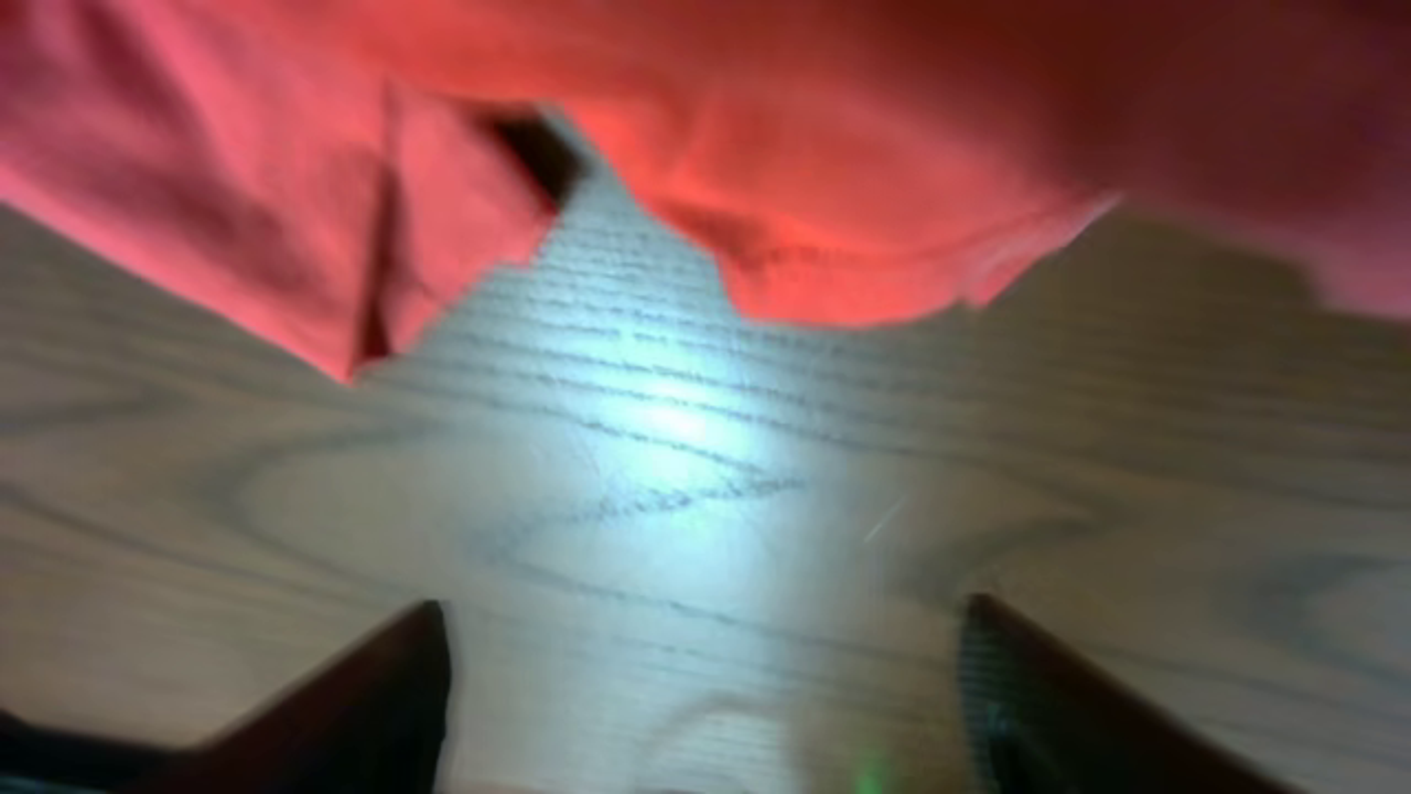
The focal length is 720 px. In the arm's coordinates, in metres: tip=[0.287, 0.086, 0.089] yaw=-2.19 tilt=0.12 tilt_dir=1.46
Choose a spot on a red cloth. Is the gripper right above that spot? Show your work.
Red cloth: at (878, 144)
Spot straight below the gripper: (742, 342)
Gap right in the image ≈ 0.026 m
Gap up in the image ≈ 0.054 m
Image right, in the arm's axes = (cos(yaw), sin(yaw)) = (cos(-2.19), sin(-2.19)) = (-0.580, -0.814)
Image up, in the arm's axes = (-sin(yaw), cos(yaw)) = (0.814, -0.580)
Move = gap right × image right + gap up × image up = 0.026 × (-0.580, -0.814) + 0.054 × (0.814, -0.580) = (0.029, -0.052) m
Goal = tip + move = (0.287, 0.086) + (0.029, -0.052) = (0.316, 0.034) m
Distance to move = √(0.029² + (-0.052)²) = 0.060 m
Lined up (within 0.02 m)? 0.060 ≥ 0.02, so no
